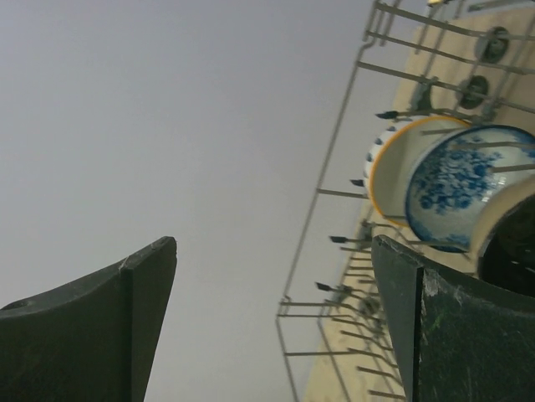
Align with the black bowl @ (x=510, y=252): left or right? right
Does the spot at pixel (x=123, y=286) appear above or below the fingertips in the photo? below
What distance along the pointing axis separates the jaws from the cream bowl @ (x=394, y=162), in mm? 152
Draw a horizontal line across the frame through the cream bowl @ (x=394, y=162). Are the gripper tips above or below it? below
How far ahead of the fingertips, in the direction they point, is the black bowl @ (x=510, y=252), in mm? 43
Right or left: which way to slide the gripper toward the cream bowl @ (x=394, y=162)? right
